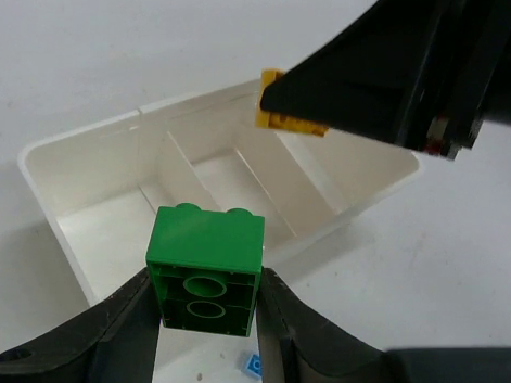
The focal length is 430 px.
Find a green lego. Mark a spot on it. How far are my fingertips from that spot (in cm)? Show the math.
Where the fingertips would meet: pixel (214, 277), depth: about 14.9 cm
Green lego: pixel (203, 252), depth: about 11.9 cm
Forward = object depth - fingertip depth = 11.9 - 14.9 = -3.0 cm
Right of the fingertips: about -0.2 cm
Down from the fingertips: about -1.0 cm
Distance = sqrt(forward^2 + right^2 + down^2) = sqrt((-3.0)^2 + (-0.2)^2 + (-1.0)^2) = 3.2 cm
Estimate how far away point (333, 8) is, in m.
0.584
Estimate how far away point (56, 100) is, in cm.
39.7
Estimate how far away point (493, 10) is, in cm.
16.6
